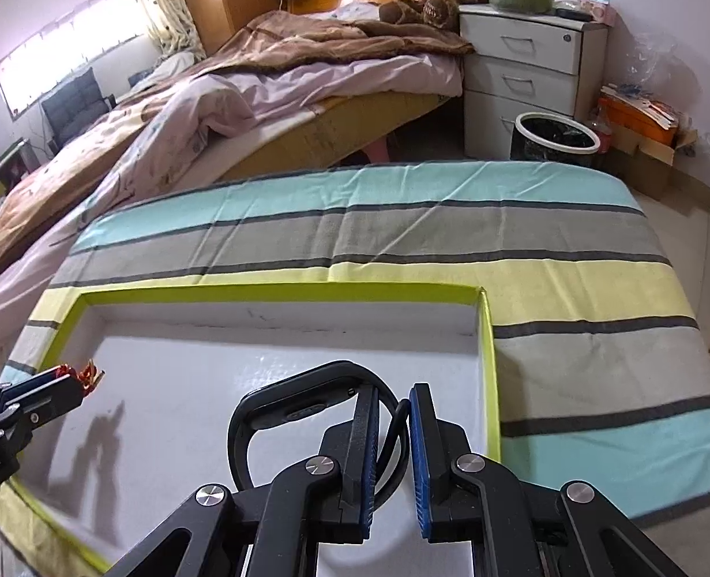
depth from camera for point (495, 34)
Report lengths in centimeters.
around 80cm

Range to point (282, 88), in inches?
around 30in

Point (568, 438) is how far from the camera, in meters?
around 0.12m

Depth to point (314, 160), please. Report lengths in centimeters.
around 84cm

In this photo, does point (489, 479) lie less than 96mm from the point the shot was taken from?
yes

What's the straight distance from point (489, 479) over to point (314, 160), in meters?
around 0.87m

